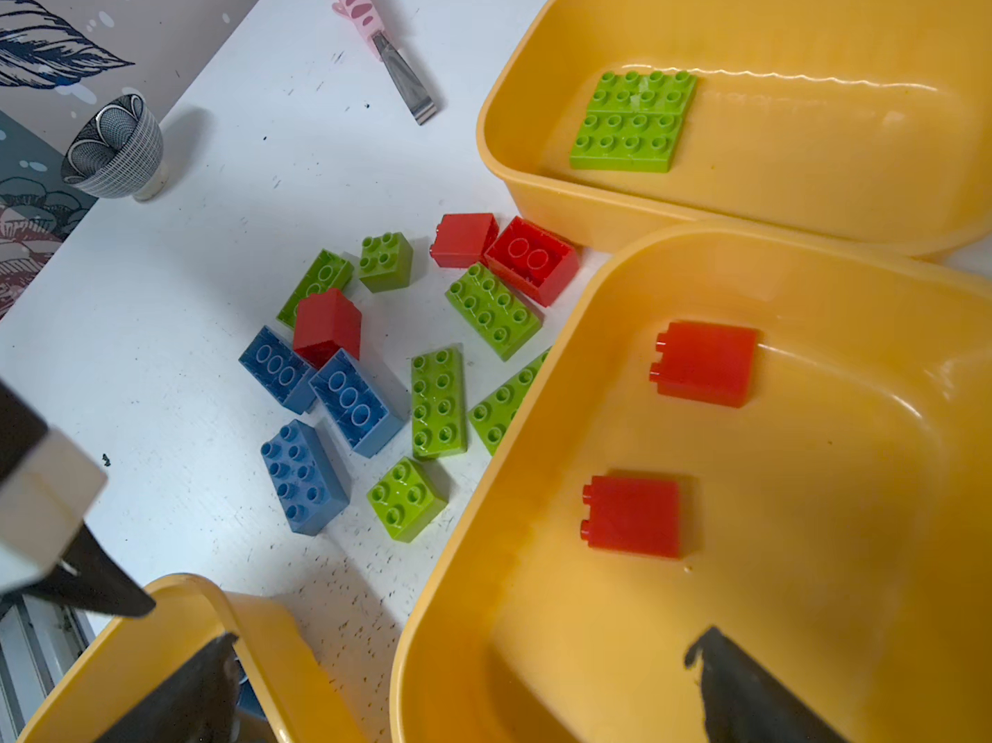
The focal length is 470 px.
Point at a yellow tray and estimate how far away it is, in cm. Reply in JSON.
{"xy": [909, 476], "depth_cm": 19.5}
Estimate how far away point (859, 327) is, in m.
0.193
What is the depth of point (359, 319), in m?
0.342
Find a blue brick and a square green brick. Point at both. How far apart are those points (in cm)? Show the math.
Blue brick: pixel (368, 422), depth ~ 28.4 cm
Square green brick: pixel (405, 499), depth ~ 25.9 cm
Gap in the image plane ~ 4.6 cm
Depth gap = 28.4 - 25.9 = 2.5 cm
Total distance = sqrt(gap in the image plane**2 + depth gap**2) = sqrt(4.6**2 + 2.5**2) = 5.2 cm
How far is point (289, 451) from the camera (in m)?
0.296
